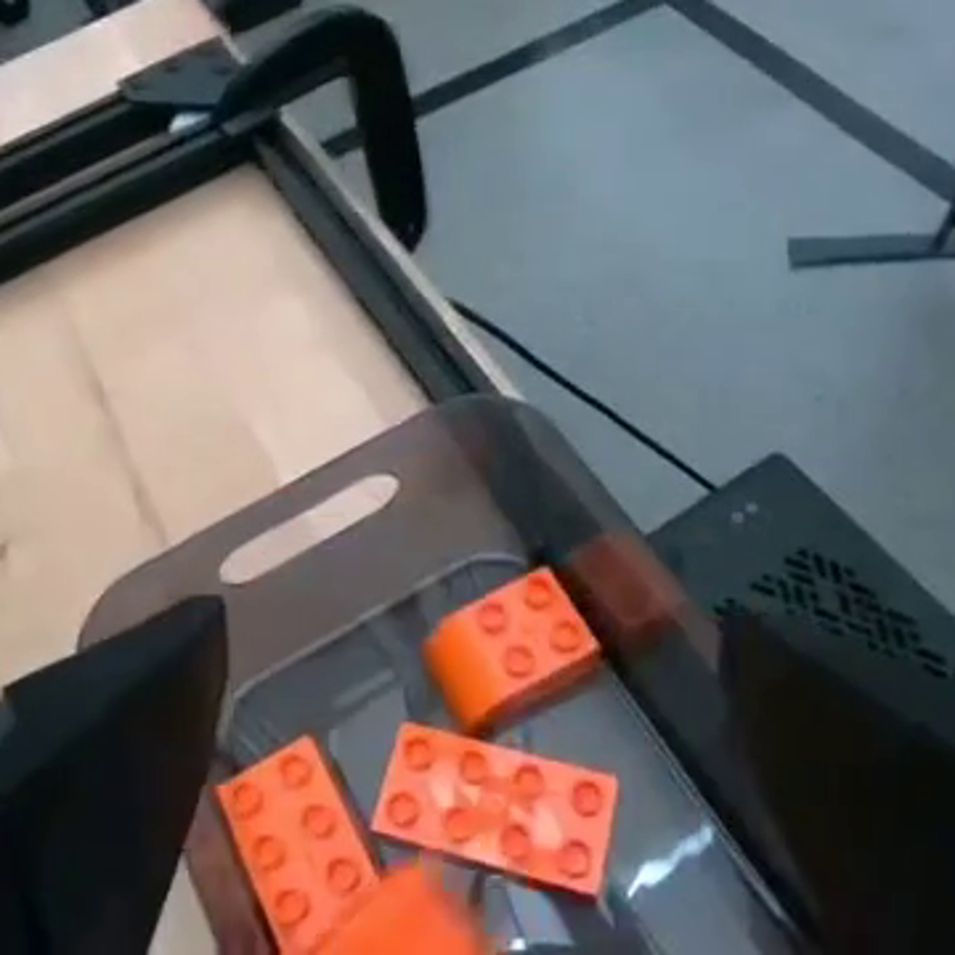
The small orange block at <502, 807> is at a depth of 234 mm.
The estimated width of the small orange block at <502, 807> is 31 mm.
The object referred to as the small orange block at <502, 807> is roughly 63 mm long.
